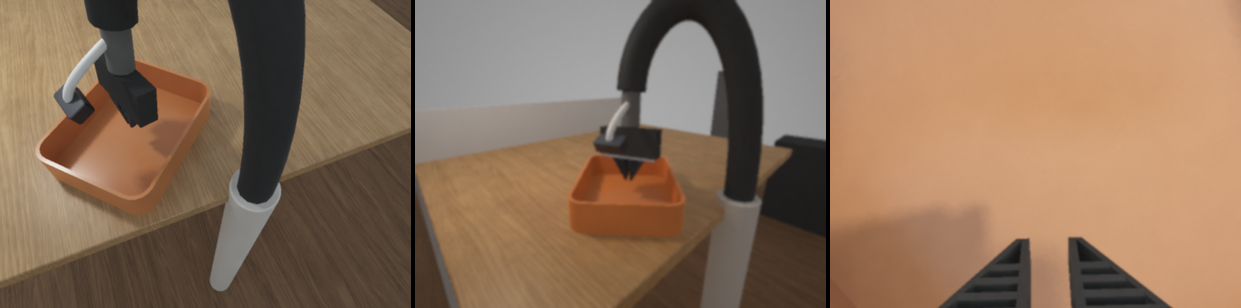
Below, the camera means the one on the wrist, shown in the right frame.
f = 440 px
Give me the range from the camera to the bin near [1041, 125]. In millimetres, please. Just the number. 144
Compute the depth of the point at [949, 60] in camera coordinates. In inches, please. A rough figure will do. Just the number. 5
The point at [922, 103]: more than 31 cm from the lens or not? No
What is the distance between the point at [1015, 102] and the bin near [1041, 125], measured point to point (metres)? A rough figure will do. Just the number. 0.01
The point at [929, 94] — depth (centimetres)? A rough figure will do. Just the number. 14
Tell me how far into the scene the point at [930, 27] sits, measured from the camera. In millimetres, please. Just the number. 133
